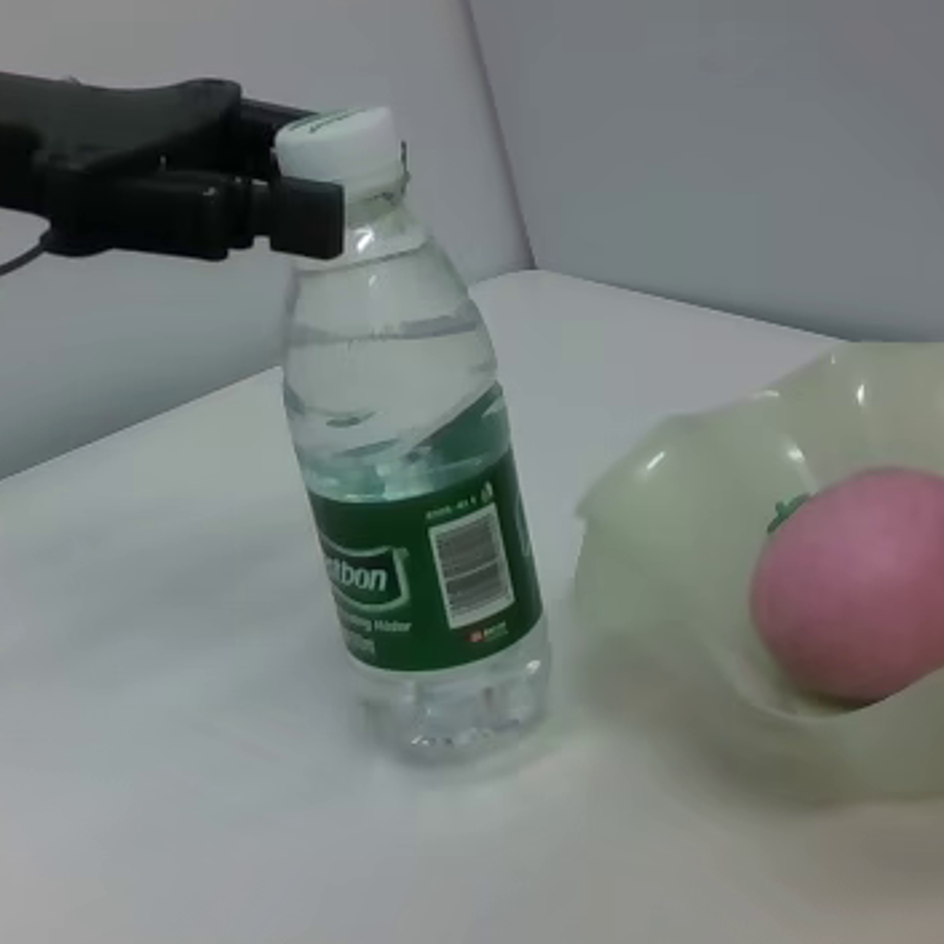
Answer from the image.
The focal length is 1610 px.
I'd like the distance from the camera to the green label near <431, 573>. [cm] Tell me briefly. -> The camera is separated from the green label near <431, 573> by 45.1 centimetres.
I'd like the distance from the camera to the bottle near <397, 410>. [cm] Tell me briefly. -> The distance from the camera to the bottle near <397, 410> is 43.9 centimetres.
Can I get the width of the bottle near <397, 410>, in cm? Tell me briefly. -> Width-wise, the bottle near <397, 410> comes in at 6.1 centimetres.
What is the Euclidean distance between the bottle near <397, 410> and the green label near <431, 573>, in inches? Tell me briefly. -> The distance of the bottle near <397, 410> from the green label near <431, 573> is about 1.9 inches.
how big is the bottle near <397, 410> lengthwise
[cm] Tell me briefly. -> The actual length of the bottle near <397, 410> is close to 18.9 centimetres.
